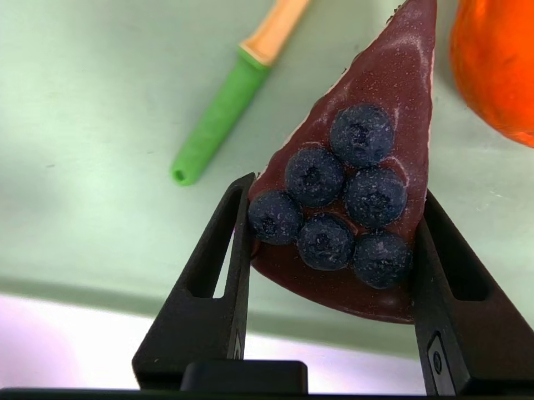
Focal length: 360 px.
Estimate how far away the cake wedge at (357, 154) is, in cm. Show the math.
Actual span ~ 4.4 cm
Edges: (282, 146), (428, 162)
Apparent span = sqrt((428 - 282)**2 + (162 - 146)**2) = 147 px
Depth = focal length * actual span / apparent span = 360 * 4.4 / 147 = 10.8 cm
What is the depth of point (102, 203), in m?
0.209
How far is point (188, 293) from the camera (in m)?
0.089
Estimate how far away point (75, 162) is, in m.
0.205
